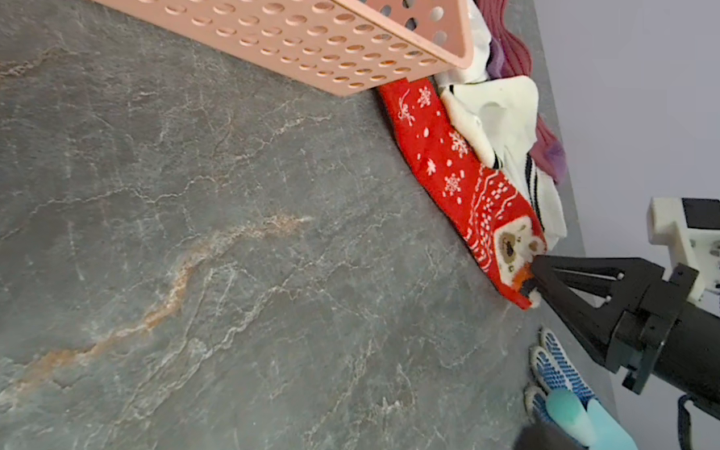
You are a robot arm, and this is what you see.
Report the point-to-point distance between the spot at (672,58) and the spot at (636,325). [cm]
Straight line: 43.0 cm.
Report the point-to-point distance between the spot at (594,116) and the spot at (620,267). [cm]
Straight line: 36.3 cm.
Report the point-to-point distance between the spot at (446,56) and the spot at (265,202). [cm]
Straight line: 11.7 cm.
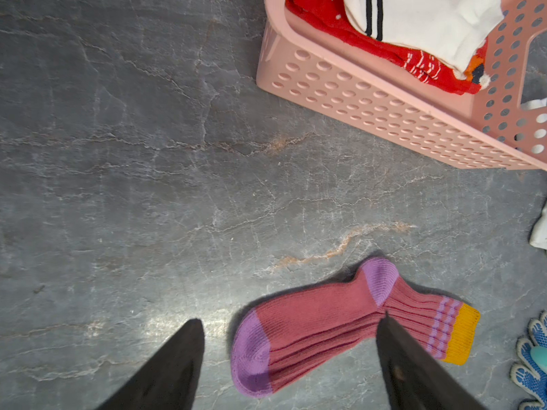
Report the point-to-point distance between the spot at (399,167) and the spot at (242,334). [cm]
Straight line: 22.3 cm.
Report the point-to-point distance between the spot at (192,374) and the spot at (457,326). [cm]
Straight line: 33.1 cm.
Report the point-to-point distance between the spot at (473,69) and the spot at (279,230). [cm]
Straight line: 26.8 cm.
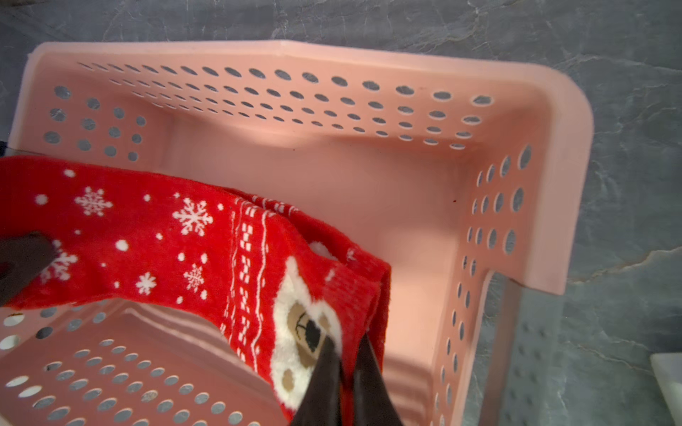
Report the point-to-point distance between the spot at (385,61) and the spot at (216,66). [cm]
Straight line: 9.0 cm.
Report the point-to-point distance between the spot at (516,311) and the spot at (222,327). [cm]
Straight line: 16.5 cm.
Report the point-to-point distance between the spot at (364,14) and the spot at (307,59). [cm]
Straight line: 11.7 cm.
